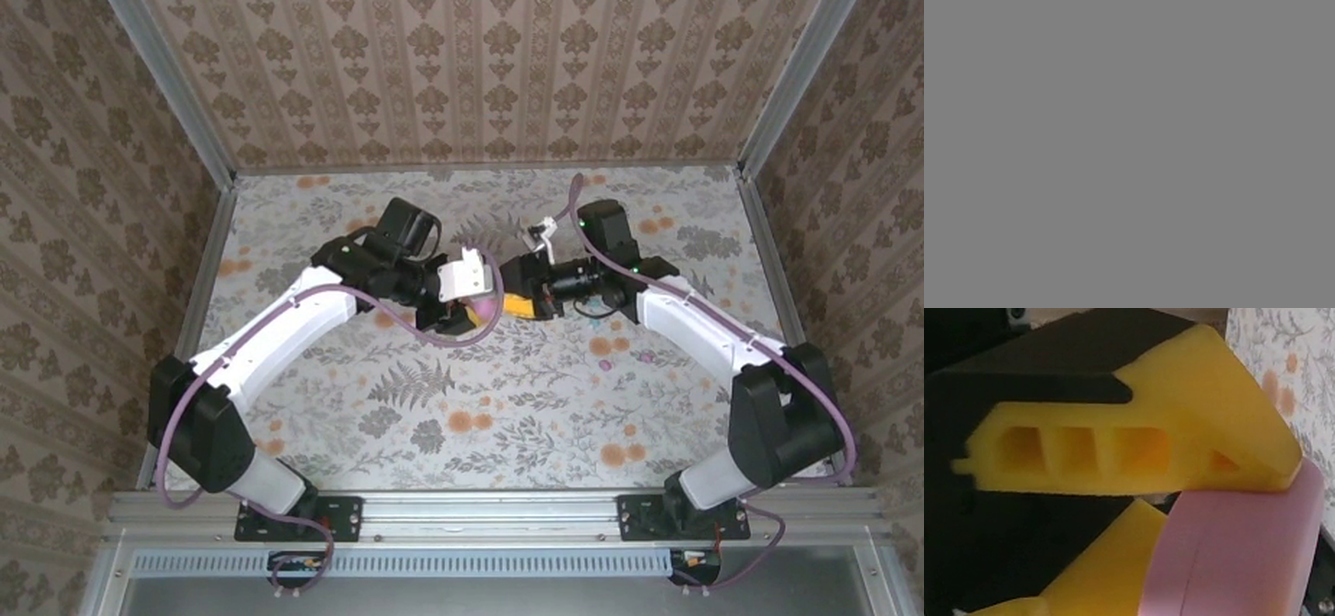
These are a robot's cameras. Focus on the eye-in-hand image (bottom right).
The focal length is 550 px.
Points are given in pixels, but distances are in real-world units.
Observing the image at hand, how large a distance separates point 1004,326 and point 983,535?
2.12 inches

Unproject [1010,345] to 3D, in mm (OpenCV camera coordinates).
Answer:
(-24, -24, 114)

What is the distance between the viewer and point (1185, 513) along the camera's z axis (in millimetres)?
102

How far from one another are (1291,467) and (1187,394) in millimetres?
25

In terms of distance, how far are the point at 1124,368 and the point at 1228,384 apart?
0.021 metres

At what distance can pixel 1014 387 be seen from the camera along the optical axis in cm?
10.0

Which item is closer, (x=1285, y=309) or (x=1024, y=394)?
(x=1024, y=394)

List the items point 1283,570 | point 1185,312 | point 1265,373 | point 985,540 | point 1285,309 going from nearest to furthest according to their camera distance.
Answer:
point 1283,570 → point 985,540 → point 1285,309 → point 1265,373 → point 1185,312

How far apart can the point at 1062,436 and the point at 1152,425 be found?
1.8cm

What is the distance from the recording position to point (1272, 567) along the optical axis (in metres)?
0.096

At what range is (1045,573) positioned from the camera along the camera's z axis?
0.488ft

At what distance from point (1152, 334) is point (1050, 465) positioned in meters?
0.034

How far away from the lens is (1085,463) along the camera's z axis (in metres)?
0.108

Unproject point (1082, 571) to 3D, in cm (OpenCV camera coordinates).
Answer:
(-1.1, 2.7, 14.3)

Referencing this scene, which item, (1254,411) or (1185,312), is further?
(1185,312)

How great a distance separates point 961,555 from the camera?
143mm

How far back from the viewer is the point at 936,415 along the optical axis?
0.351 ft

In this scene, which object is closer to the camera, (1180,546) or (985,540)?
(1180,546)

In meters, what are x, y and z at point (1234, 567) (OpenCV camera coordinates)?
(0.018, 0.018, 0.097)

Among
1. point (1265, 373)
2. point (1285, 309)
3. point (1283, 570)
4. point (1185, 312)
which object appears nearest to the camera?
point (1283, 570)

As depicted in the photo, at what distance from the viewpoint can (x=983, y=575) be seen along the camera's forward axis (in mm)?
151

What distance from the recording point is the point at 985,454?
4.31 inches
